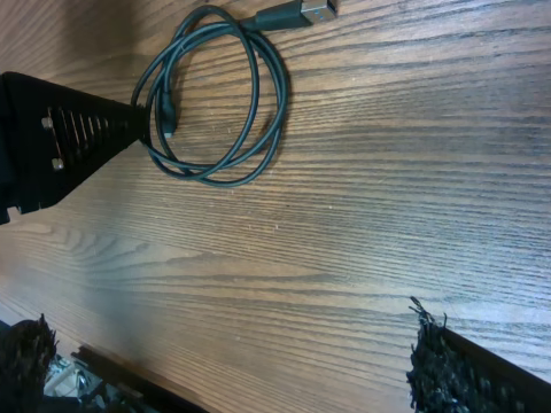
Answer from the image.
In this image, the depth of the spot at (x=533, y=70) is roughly 153 mm.
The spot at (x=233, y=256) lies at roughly 281 mm from the camera.
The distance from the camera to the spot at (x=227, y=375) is 350 mm.
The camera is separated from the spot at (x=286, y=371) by 301 mm.
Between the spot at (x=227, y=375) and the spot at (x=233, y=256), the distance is 142 mm.
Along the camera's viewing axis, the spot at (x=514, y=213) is 176 mm out.
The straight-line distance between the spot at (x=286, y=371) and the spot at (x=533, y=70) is 254 mm.
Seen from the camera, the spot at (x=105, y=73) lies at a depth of 276 mm.
